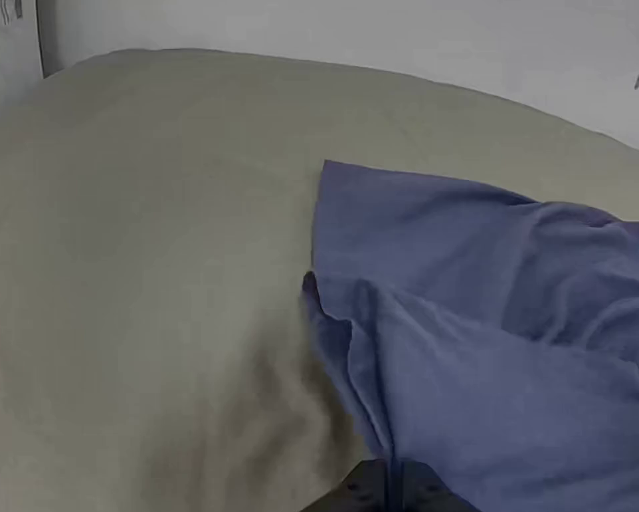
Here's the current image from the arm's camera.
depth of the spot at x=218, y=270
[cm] The depth is 27.1 centimeters.
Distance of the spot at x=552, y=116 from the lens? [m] It's 0.782 meters away.
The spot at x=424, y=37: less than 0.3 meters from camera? No
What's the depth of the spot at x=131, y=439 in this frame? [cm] About 18.0 centimeters from the camera.
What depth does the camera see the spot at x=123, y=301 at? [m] About 0.249 meters.
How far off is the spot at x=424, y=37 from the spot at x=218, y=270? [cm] approx 79.7 centimeters
